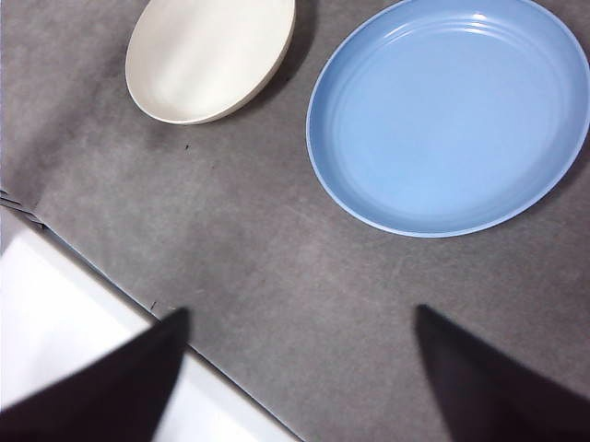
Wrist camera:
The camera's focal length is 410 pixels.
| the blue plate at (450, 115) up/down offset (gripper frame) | up 3cm |
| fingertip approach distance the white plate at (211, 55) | 36cm |
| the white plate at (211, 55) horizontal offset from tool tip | left 9cm |
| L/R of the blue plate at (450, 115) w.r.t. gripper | right |
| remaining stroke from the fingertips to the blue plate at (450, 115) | 23cm |
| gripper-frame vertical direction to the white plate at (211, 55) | up |
